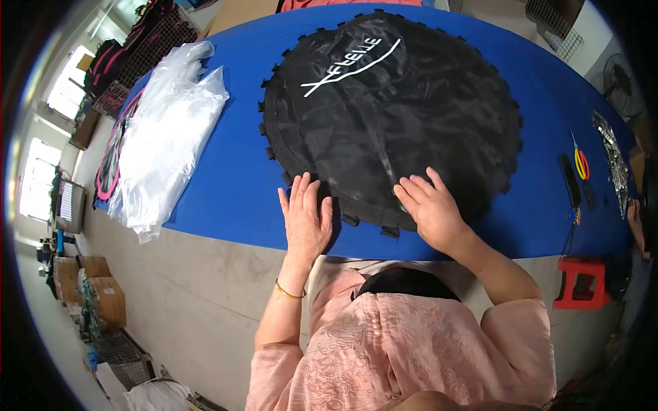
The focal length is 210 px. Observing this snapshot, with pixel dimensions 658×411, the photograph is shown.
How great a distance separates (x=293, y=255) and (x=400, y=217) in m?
0.219

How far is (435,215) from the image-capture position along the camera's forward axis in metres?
0.322

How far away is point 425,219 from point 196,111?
27.04 inches

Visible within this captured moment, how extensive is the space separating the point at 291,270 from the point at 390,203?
9.26 inches

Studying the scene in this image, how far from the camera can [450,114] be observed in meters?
0.416

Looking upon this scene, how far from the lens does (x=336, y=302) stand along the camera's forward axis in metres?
0.483

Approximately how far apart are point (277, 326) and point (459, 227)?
1.233 ft

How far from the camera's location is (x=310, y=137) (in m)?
0.469

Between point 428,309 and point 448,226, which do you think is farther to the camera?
point 448,226

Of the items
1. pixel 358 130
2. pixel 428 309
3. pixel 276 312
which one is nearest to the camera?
pixel 428 309

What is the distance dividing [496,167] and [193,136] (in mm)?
815

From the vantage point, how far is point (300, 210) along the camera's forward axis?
380 millimetres

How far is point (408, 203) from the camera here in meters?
0.376

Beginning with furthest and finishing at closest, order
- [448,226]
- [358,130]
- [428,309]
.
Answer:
[358,130]
[448,226]
[428,309]

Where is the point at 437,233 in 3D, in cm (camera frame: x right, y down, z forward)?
(16.9, 5.0, 32.3)

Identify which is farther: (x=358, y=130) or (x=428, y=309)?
(x=358, y=130)

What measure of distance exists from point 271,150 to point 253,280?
105.4 centimetres

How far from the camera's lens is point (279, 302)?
1.176 ft

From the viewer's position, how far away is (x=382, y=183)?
16.89 inches

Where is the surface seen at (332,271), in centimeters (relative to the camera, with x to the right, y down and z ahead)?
(-1.2, 18.3, 54.8)

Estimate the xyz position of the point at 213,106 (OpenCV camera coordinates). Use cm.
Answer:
(-37.6, -29.6, 51.2)

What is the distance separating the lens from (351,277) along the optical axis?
532mm

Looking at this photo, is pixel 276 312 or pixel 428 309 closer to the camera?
pixel 428 309
